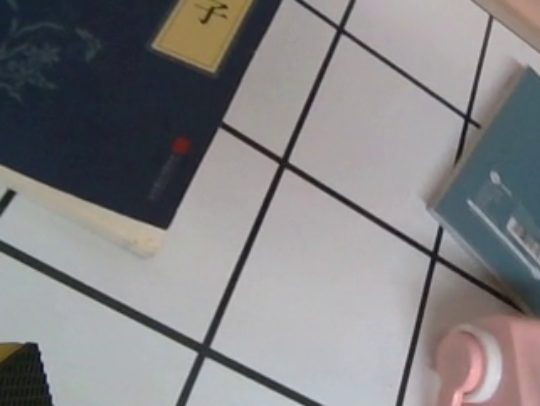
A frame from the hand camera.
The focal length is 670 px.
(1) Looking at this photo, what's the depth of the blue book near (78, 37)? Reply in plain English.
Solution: About 28.7 centimeters from the camera.
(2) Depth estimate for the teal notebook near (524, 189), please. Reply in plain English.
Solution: About 39.5 centimeters.
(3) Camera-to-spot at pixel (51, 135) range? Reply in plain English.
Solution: I'd estimate 26.7 centimeters.
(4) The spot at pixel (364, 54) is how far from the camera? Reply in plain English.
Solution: Estimated at 38.6 centimeters.
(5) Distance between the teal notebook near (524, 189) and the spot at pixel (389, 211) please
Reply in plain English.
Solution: About 9.8 centimeters apart.
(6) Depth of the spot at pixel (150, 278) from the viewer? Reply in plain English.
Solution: Approximately 29.0 centimeters.
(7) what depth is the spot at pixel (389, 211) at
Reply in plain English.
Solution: Its depth is about 35.8 centimeters.
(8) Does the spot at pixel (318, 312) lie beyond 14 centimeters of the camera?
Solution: Yep.
